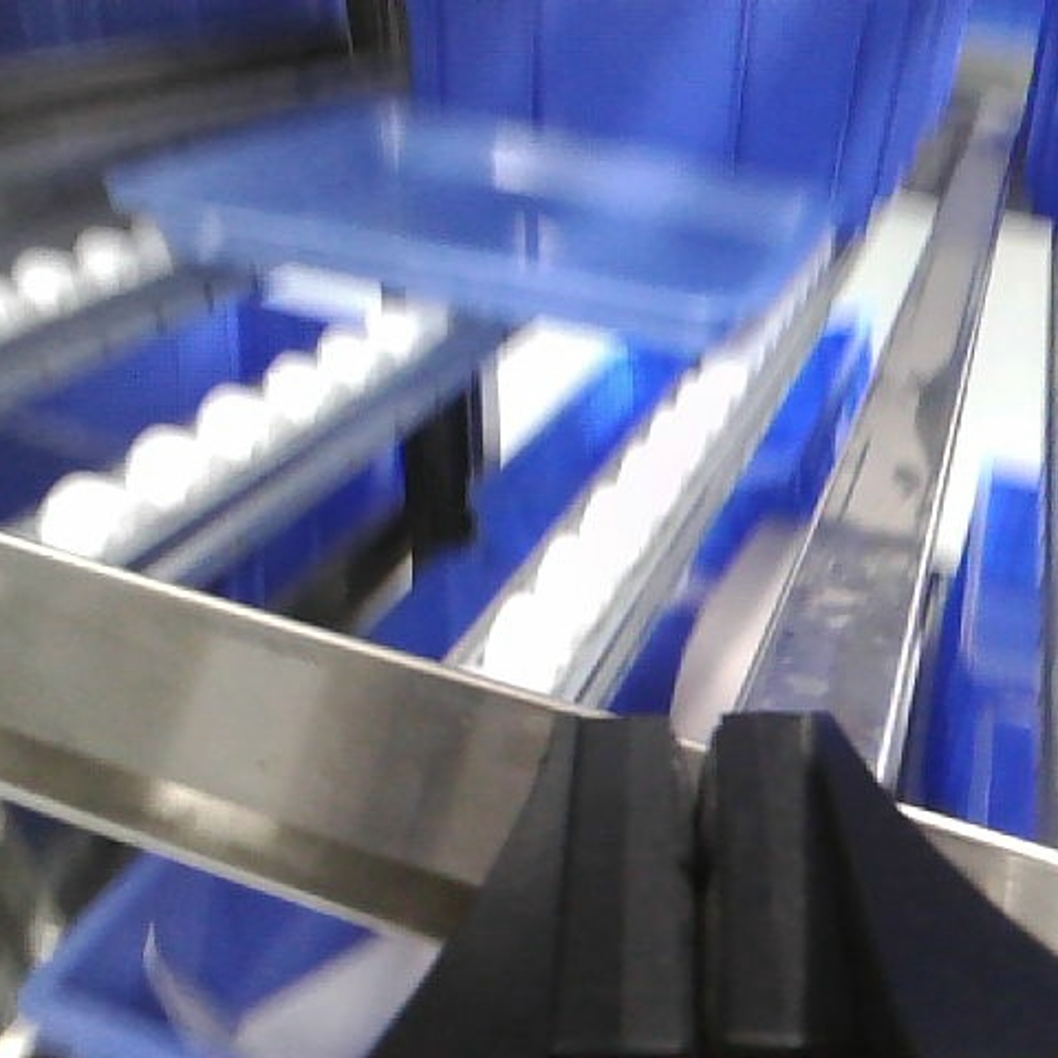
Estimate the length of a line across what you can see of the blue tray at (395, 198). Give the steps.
Real span ≈ 34.6 cm
Edge pixels: (164, 156), (795, 272)
Apparent span = √((795 - 164)² + (272 - 156)²) = 642 px
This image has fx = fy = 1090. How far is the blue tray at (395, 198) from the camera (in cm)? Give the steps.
Distance = focal length × real span / apparent span = 1090 × 34.6 / 642 = 58.7 cm
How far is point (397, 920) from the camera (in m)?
0.287
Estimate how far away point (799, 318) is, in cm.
57.9
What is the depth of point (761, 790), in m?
0.101
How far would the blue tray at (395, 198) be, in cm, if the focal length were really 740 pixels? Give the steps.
Distance = focal length × real span / apparent span = 740 × 34.6 / 642 = 39.9 cm
